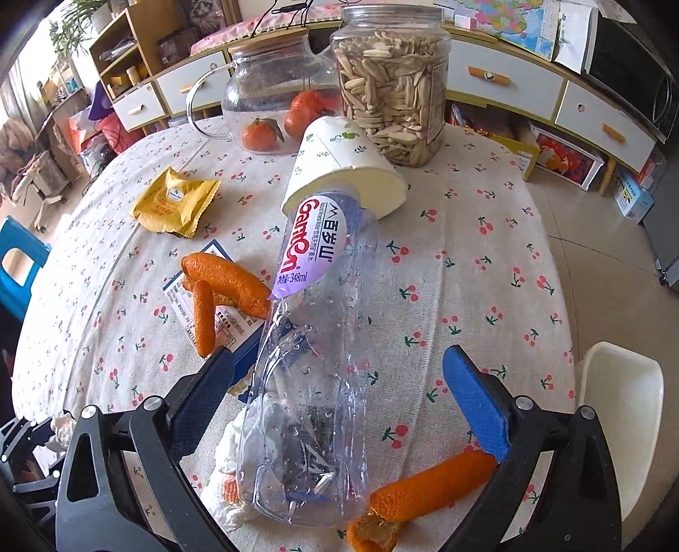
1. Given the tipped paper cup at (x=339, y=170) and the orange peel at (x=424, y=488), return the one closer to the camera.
the orange peel
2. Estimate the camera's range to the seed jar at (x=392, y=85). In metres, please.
~0.164 metres
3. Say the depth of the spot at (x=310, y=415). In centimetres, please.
~8.1 centimetres
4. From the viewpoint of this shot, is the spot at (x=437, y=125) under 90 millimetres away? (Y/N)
N
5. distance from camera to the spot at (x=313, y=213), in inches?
~4.8 inches
